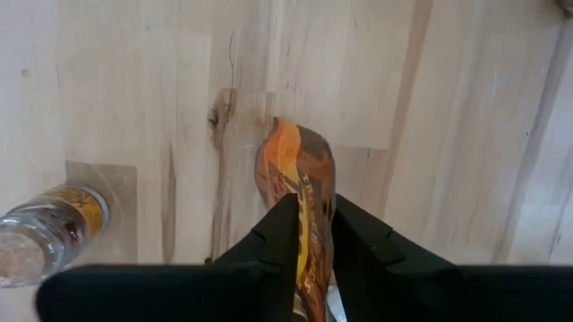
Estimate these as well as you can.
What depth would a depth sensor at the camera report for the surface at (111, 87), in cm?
18.0 cm
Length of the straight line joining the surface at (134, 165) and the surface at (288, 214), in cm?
14.7 cm
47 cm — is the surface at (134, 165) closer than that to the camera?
yes
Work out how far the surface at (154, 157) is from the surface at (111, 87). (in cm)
5.0 cm
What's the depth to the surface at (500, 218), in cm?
24.4 cm
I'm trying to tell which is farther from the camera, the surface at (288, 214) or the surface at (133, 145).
the surface at (133, 145)
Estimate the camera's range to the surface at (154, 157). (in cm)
19.3 cm
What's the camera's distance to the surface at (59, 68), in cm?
17.4 cm
